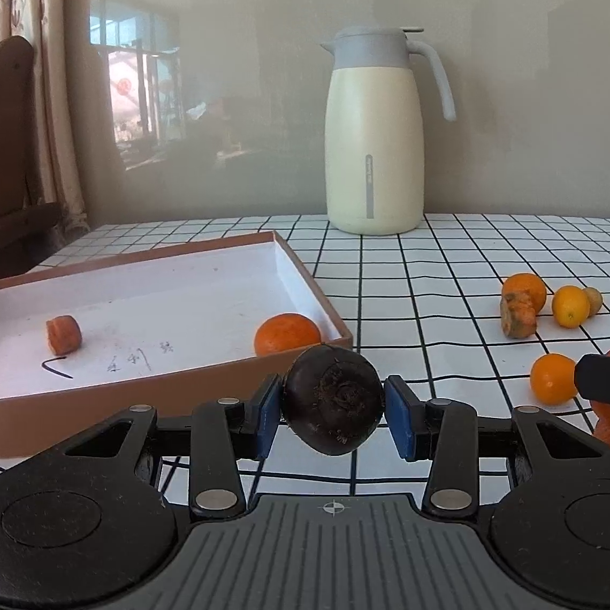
Along the image's horizontal, which way should someone push the cream thermos jug located at 375,132 to move it toward the small orange chunk located at 63,334, left or right? Answer in JSON.
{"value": "left"}
If the dark purple round fruit located at 333,400 were nudged slightly rightward in the image, would it get farther sideways from the small orange chunk located at 63,334? Answer in JSON.
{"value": "yes"}
If pixel size alone were used to judge real size, would that method underestimate or overestimate the cream thermos jug located at 375,132 relative to the dark purple round fruit located at 333,400? Answer in JSON.
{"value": "underestimate"}
